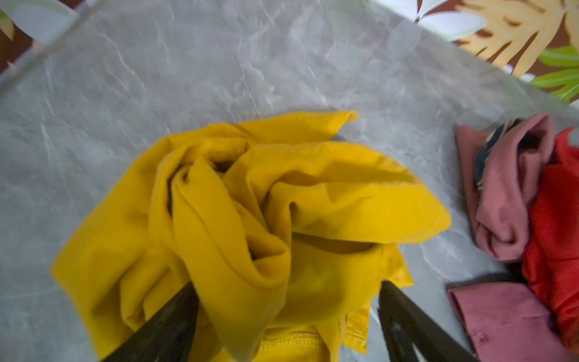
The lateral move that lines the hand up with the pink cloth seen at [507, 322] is 0.227 meters to the right.
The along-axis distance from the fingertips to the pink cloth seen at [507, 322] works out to 0.061 meters.
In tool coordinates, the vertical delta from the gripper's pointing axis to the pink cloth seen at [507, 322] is 0.129 meters down.
